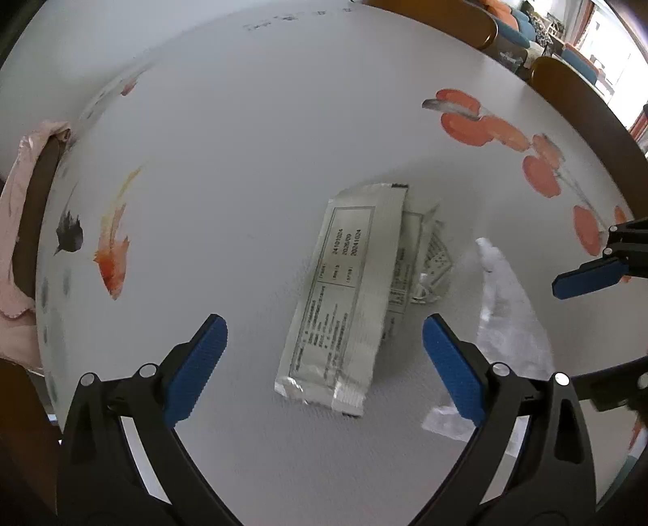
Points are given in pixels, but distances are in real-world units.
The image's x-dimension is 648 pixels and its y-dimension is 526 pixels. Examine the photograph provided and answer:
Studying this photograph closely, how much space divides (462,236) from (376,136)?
103 millimetres

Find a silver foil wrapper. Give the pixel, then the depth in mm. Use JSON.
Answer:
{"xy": [344, 291], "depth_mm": 130}

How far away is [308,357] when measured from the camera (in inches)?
4.92

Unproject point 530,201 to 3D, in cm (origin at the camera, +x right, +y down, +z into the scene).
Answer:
(17.8, -4.5, 15.9)

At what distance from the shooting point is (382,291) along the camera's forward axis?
4.72 inches

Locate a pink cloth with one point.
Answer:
(16, 227)

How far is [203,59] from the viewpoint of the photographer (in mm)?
278

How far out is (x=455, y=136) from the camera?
0.607ft

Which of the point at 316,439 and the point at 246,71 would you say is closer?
the point at 316,439

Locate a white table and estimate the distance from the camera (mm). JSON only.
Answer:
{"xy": [251, 121], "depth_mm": 197}

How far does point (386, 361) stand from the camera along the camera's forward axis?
0.404 ft

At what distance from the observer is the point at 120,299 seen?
0.139 meters

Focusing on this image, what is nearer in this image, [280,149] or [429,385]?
[429,385]

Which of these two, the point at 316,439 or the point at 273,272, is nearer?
the point at 316,439

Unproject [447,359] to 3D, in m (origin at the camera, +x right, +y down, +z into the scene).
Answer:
(0.050, 0.043, 0.087)

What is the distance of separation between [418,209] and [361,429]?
13.9 cm

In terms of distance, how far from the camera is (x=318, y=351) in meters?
0.125

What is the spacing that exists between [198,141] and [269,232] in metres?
0.127

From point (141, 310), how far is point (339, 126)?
20.8 centimetres

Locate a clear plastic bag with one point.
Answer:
(506, 316)

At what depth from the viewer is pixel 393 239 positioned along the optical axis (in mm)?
126
